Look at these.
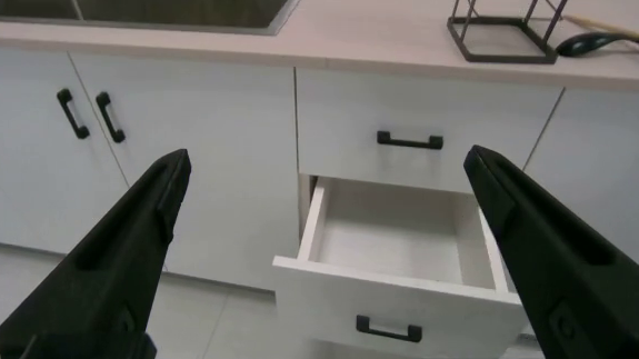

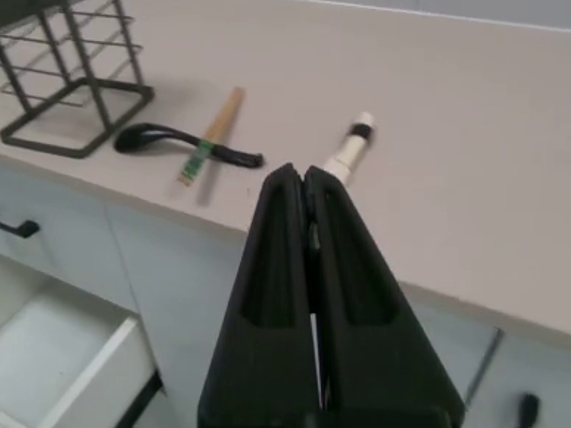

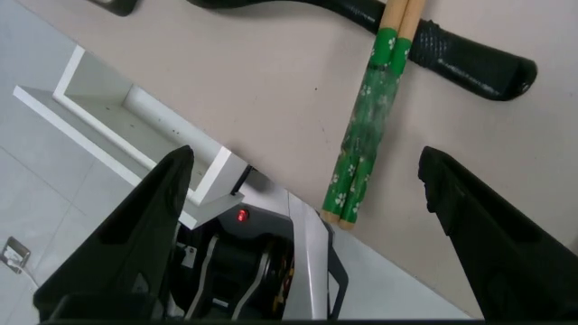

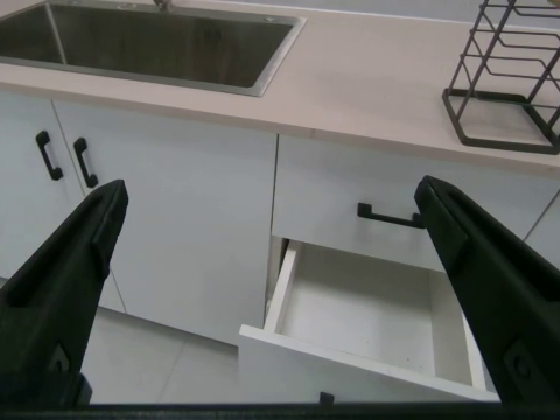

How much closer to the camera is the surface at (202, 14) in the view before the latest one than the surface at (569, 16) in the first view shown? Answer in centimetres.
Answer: 49.4cm.
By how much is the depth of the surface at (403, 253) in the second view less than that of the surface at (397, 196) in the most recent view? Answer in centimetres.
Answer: 18.6cm.
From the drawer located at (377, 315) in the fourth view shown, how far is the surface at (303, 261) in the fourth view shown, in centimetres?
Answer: Approximately 18.8cm.
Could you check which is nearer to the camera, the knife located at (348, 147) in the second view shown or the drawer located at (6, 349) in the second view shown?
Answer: The knife.
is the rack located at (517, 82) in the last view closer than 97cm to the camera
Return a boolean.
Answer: True
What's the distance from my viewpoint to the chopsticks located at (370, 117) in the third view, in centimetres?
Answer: Approximately 11.3cm.
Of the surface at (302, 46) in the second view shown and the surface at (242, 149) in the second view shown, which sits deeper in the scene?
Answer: The surface at (302, 46) in the second view shown.
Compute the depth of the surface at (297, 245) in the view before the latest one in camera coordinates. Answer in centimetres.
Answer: Approximately 69.4cm.
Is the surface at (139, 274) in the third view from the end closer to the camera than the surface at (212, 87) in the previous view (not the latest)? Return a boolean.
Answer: False
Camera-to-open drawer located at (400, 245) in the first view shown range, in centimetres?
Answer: Approximately 77.6cm.
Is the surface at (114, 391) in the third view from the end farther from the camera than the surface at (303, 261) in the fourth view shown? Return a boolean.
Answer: False
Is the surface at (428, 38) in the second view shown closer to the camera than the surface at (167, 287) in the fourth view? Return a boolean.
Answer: True
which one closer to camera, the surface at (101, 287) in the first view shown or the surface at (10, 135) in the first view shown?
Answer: The surface at (101, 287) in the first view shown.
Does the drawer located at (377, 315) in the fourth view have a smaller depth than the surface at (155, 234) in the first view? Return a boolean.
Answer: False
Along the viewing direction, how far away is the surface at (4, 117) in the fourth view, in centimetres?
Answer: Approximately 64.1cm.
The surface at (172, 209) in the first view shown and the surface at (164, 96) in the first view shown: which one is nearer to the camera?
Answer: The surface at (172, 209) in the first view shown.
